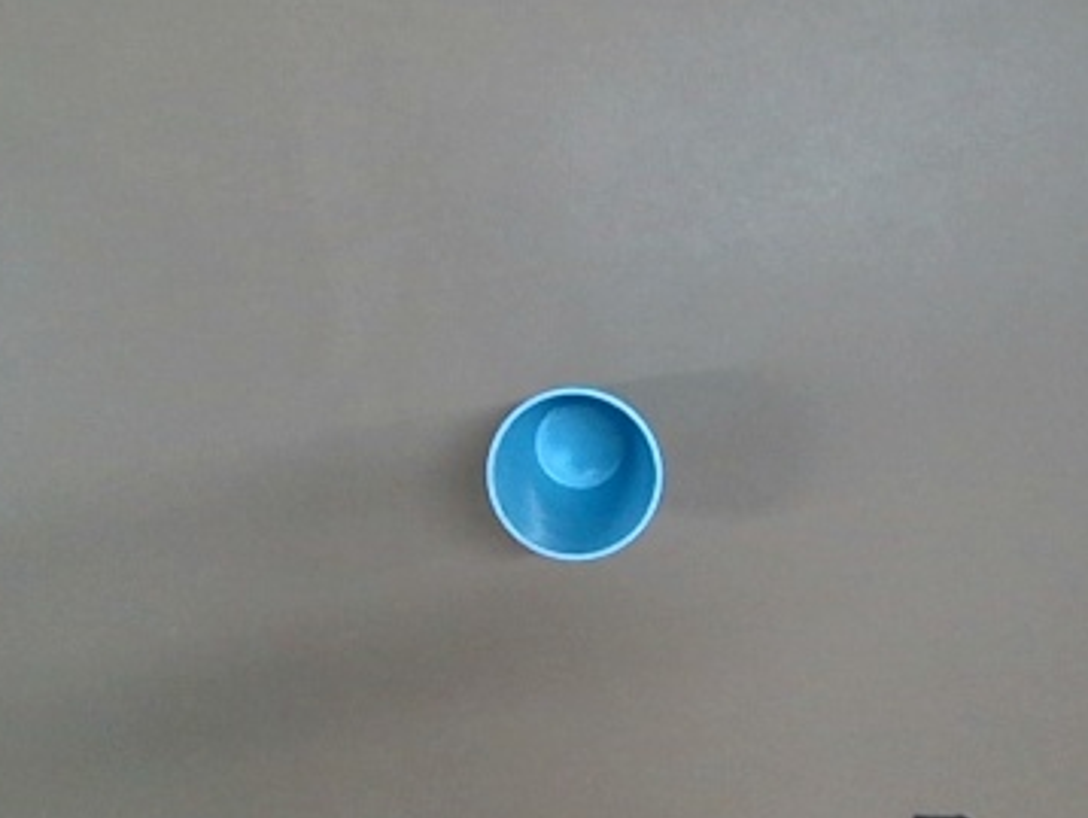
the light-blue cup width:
9.0cm
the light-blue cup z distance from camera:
62.4cm
